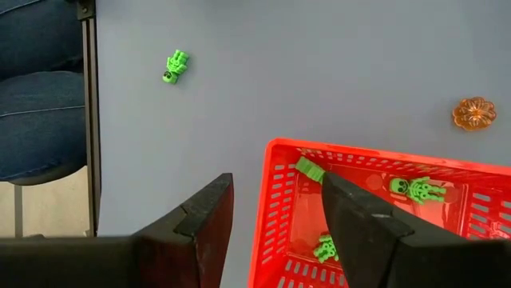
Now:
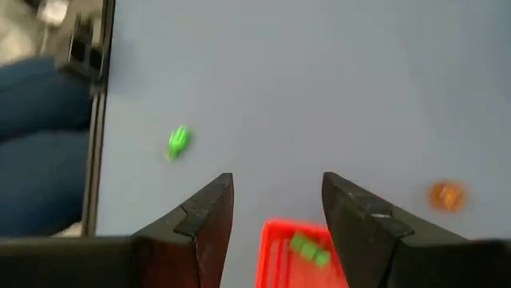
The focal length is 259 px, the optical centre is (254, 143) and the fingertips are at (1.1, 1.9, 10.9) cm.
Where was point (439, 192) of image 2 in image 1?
[464, 112]
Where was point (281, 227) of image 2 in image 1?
[286, 144]
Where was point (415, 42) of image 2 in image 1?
out of view
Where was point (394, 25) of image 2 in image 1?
out of view
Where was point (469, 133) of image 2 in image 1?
out of view
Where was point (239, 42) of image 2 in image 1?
out of view
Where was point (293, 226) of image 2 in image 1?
[299, 144]
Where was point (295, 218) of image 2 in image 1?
[302, 138]
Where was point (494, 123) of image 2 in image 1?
out of view
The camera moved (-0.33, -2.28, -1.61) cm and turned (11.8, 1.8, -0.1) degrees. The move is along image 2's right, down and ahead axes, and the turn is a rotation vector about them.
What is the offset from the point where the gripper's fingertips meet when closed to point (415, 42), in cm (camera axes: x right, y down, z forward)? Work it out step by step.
In image 1: out of view, so can't triangulate
Depth by eye ≈ 23.7 cm
Right of the camera ≈ 14.9 cm
Down from the camera ≈ -9.4 cm
From the fingertips = (right, down, depth) - fingertips = (14.9, -9.4, 23.7) - (1.1, 1.9, 10.9) = (13.8, -11.3, 12.8) cm
Would closing now pinch that exact spot? no
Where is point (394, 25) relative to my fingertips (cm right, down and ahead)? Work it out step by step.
In image 1: out of view, so can't triangulate
Depth by eye ≈ 24.6 cm
Right of the camera ≈ 13.5 cm
Down from the camera ≈ -11.3 cm
From the fingertips = (right, down, depth) - fingertips = (13.5, -11.3, 24.6) - (1.1, 1.9, 10.9) = (12.4, -13.2, 13.7) cm
Would closing now pinch that exact spot? no
